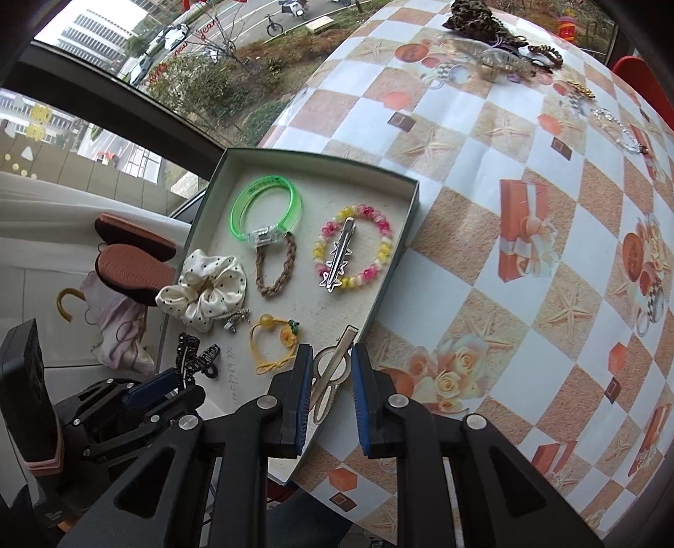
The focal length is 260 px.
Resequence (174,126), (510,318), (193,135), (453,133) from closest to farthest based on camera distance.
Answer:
1. (510,318)
2. (453,133)
3. (174,126)
4. (193,135)

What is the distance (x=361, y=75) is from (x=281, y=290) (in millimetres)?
275

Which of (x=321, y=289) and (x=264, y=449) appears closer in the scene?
(x=264, y=449)

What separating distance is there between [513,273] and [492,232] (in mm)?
39

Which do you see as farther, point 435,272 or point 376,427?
point 435,272

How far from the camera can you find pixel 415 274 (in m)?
0.21

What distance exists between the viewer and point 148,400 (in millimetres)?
160

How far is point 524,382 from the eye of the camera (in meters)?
0.16

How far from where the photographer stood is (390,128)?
22.1 centimetres

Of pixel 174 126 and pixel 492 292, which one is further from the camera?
pixel 174 126

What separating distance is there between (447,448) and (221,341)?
0.25 meters

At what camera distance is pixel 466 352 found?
0.18 meters

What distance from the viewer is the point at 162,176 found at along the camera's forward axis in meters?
2.51

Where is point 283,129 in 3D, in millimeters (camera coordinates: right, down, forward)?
(-56, -189, 264)

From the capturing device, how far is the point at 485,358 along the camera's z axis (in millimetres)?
179

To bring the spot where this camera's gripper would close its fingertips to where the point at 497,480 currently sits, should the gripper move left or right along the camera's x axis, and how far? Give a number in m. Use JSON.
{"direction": "right", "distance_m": 0.040}

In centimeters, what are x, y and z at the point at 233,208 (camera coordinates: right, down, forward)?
(-10.2, -8.4, 24.9)

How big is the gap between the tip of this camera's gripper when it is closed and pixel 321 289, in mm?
105

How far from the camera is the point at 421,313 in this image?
201 millimetres

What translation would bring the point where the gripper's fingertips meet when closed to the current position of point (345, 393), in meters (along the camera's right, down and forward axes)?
(0.013, 0.058, 0.089)

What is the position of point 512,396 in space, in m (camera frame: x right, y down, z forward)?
(0.154, 0.092, 0.165)

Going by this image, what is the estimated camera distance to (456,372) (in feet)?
0.61

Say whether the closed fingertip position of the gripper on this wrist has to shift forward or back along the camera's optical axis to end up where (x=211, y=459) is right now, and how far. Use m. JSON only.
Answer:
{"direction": "back", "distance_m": 0.068}

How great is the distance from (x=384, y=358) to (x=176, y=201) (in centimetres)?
304.0

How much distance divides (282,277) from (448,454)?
0.20 metres

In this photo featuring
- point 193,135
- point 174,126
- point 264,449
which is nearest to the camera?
point 264,449

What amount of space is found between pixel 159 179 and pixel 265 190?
11.073ft
